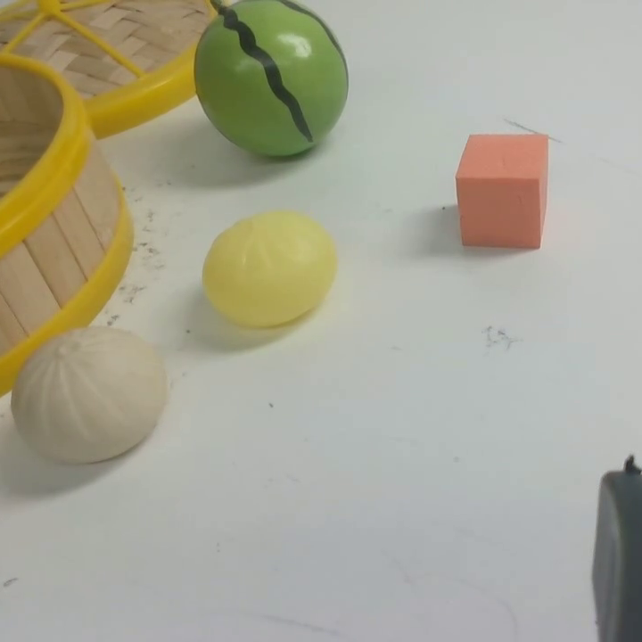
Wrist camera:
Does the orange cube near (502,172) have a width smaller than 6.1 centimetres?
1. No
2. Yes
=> 2
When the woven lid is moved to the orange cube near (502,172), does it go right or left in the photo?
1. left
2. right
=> 2
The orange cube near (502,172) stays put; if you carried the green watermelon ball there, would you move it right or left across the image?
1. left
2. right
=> 2
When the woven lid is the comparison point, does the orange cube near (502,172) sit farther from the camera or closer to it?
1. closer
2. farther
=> 1
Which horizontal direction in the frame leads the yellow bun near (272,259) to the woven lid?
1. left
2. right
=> 1
